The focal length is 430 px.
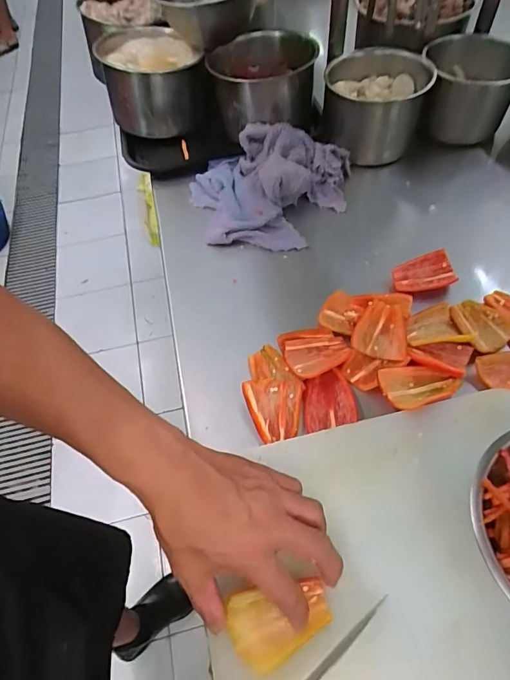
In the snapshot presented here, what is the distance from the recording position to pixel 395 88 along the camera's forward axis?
0.646 m

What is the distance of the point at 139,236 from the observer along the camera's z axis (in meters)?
1.784

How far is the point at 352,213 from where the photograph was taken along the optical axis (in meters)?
0.621

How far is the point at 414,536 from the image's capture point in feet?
1.186

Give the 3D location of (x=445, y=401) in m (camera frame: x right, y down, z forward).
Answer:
(0.187, 0.061, 0.420)

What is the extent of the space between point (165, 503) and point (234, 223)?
1.338ft

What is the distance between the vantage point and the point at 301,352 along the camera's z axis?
473 mm

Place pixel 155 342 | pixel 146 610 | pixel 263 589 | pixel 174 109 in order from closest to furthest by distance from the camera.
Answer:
pixel 263 589 → pixel 174 109 → pixel 146 610 → pixel 155 342

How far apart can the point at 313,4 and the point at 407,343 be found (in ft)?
3.812

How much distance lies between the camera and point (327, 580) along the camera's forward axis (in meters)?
0.331

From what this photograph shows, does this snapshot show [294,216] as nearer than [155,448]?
No

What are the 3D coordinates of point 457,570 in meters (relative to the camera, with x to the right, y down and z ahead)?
(0.162, 0.184, 0.342)

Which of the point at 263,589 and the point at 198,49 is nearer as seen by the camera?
the point at 263,589

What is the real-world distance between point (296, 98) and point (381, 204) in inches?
8.89

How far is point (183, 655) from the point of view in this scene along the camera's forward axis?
3.434ft

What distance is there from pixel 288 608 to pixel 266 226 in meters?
0.460

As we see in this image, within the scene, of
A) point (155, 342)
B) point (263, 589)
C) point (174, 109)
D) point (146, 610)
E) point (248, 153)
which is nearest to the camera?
point (263, 589)

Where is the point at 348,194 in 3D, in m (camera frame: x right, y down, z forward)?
(0.140, -0.218, 0.637)

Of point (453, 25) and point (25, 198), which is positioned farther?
point (25, 198)

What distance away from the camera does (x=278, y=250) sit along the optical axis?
1.942 ft

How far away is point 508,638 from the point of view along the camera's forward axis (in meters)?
0.310

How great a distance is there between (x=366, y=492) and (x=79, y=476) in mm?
1108

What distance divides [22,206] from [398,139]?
2.176m
